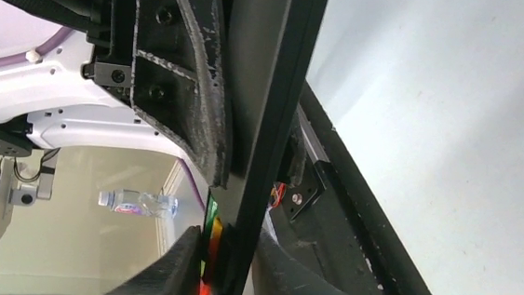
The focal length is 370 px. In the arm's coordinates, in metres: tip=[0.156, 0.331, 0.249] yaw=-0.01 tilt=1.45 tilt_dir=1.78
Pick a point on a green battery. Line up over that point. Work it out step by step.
Green battery: pixel (212, 213)
Spot straight below the gripper: (521, 281)
Gap right in the picture ≈ 0.013 m (measured in the arm's xy plane; from this camera angle, the point appears left of the landing spot)
Gap up in the picture ≈ 0.000 m
Picture right, in the arm's axes = (cos(yaw), sin(yaw)) = (cos(-0.01), sin(-0.01)) = (1.000, -0.010)
Picture up, in the arm's axes = (-sin(yaw), cos(yaw)) = (0.010, 1.000)
Move = gap right × picture right + gap up × picture up = 0.013 × (1.000, -0.010) + 0.000 × (0.010, 1.000) = (0.013, 0.000) m
New position = tip + move = (0.156, 0.331) + (0.013, 0.000) = (0.169, 0.331) m
Length of the move = √(0.013² + 0.000²) = 0.013 m
Lined up before moving (within 0.02 m)? 0.013 < 0.02, so yes
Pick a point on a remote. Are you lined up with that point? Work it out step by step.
Remote: pixel (277, 86)
Spot straight below the gripper: (521, 281)
Gap right in the picture ≈ 0.073 m (measured in the arm's xy plane; from this camera angle, the point appears left of the landing spot)
Gap up in the picture ≈ 0.010 m
Picture right, in the arm's axes = (cos(yaw), sin(yaw)) = (cos(-0.01), sin(-0.01)) = (1.000, -0.010)
Picture up, in the arm's axes = (-sin(yaw), cos(yaw)) = (0.010, 1.000)
Move = gap right × picture right + gap up × picture up = 0.073 × (1.000, -0.010) + 0.010 × (0.010, 1.000) = (0.073, 0.009) m
New position = tip + move = (0.156, 0.331) + (0.073, 0.009) = (0.229, 0.340) m
Length of the move = √(0.073² + 0.009²) = 0.074 m
Lined up (within 0.02 m)? 0.074 ≥ 0.02, so no
